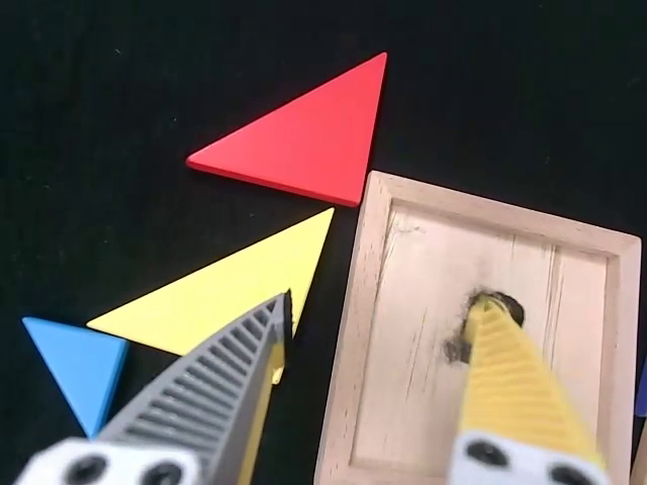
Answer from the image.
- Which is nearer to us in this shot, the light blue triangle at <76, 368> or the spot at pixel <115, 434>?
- Looks like the spot at pixel <115, 434>.
